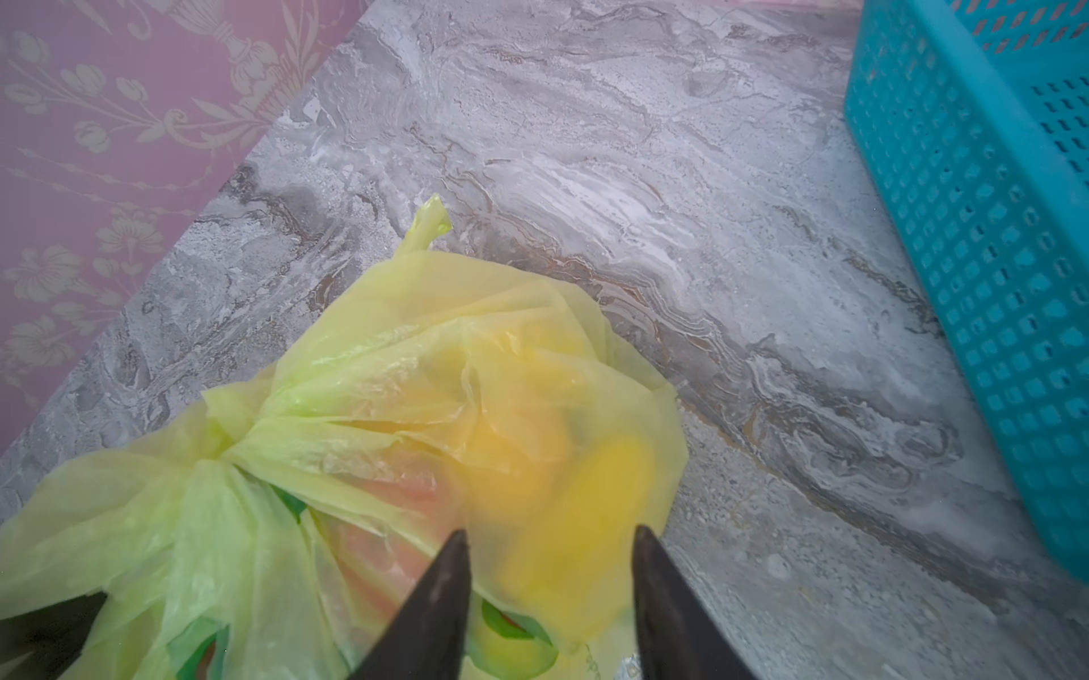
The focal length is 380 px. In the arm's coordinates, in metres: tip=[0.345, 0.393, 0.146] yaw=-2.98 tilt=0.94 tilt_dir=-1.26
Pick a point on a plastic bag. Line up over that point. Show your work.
Plastic bag: at (463, 402)
Going straight down, the gripper lands at: (590, 538)
Offset right in the picture ≈ -0.037 m
Offset up in the picture ≈ 0.046 m
Picture right, in the arm's axes = (cos(yaw), sin(yaw)) = (cos(-2.98), sin(-2.98)) = (-0.987, -0.161)
Picture up, in the arm's axes = (-sin(yaw), cos(yaw)) = (0.161, -0.987)
Move = offset right × picture right + offset up × picture up = -0.037 × (-0.987, -0.161) + 0.046 × (0.161, -0.987) = (0.044, -0.039) m
New position = tip + move = (0.345, 0.393) + (0.044, -0.039) = (0.389, 0.354) m
Length of the move = √(0.044² + (-0.039)²) = 0.059 m
Already lined up (within 0.02 m)? 0.059 ≥ 0.02, so no
